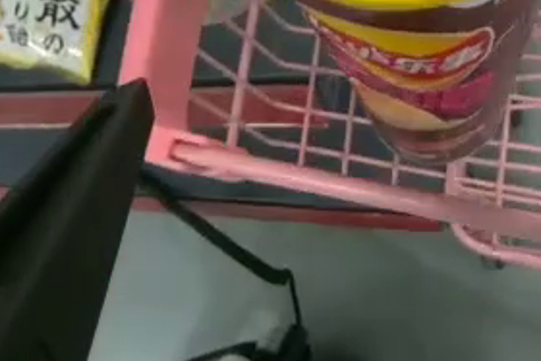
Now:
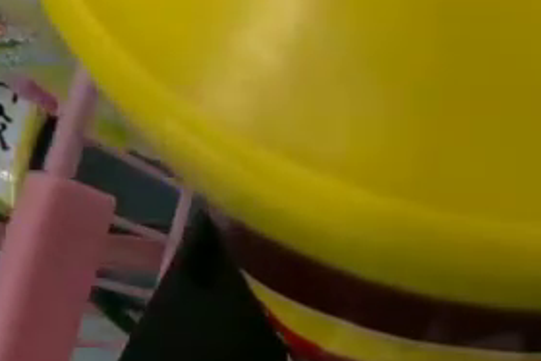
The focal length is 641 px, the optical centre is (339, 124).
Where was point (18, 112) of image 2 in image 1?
out of view
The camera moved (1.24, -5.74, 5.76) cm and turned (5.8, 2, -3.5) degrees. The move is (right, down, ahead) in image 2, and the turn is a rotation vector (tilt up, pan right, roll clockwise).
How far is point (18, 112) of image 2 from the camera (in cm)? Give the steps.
Match in image 1: out of view, so can't triangulate
Estimated depth ~ 46.9 cm
